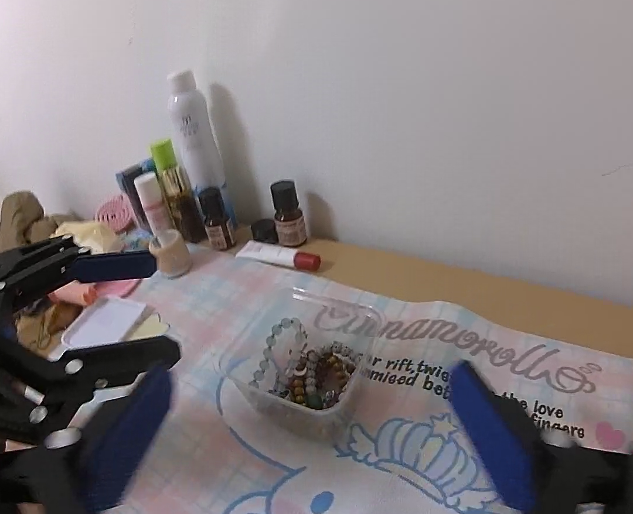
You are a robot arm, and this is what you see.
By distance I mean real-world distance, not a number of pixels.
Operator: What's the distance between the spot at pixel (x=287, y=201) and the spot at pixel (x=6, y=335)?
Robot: 34.8 centimetres
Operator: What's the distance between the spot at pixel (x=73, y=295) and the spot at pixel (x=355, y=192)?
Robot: 39.0 centimetres
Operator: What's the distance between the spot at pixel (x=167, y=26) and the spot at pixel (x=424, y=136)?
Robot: 38.4 centimetres
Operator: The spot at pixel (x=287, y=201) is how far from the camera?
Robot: 42.9 centimetres
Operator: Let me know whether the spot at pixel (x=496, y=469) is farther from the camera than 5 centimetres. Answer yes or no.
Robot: Yes
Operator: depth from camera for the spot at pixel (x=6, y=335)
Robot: 11.2 centimetres
